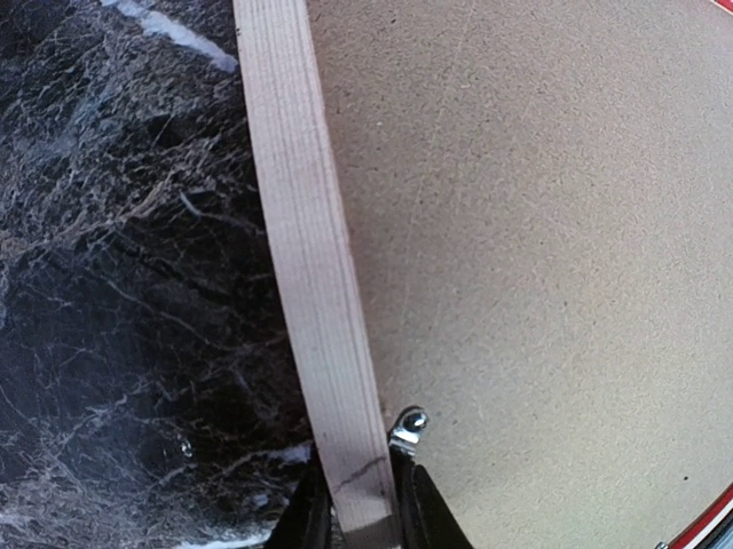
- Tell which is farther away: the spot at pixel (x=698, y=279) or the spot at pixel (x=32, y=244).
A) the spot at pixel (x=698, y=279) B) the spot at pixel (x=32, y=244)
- A)
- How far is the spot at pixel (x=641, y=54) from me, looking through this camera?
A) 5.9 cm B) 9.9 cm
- B)
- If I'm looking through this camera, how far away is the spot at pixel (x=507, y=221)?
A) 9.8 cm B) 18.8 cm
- A)
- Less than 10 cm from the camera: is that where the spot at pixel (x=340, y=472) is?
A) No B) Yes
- B)
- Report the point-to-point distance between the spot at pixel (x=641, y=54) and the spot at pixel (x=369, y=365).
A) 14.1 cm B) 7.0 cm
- A)
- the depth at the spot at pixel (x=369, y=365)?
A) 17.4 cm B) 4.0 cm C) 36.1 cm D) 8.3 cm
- D)
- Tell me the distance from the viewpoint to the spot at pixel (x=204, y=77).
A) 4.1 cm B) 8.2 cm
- B)
